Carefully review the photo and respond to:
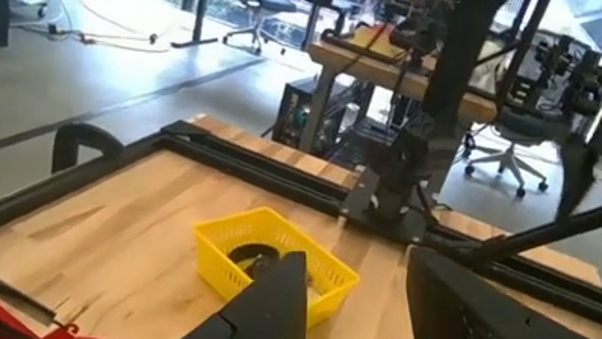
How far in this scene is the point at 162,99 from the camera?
3.350 meters

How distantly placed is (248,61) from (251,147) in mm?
4047

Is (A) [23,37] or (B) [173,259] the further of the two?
(A) [23,37]

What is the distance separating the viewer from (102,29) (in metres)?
4.280

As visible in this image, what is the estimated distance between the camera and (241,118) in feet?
11.189

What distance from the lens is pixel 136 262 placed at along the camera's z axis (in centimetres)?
52.6

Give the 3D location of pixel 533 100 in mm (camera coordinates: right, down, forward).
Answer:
(1019, -302, 2115)

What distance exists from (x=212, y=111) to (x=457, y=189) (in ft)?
5.653

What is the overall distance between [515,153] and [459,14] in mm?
3417

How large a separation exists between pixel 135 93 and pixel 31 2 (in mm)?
1820

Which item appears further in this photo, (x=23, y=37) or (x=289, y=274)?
(x=23, y=37)

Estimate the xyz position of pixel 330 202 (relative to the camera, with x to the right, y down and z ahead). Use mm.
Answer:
(45, 49, 738)

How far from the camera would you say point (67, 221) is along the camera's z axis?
0.557 meters

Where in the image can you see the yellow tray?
[269,258]

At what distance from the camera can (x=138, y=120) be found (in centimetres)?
295.4

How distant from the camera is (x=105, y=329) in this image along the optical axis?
0.435 m

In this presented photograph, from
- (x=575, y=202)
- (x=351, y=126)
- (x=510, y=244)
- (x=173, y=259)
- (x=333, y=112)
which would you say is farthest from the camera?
(x=351, y=126)

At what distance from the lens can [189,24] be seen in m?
4.975
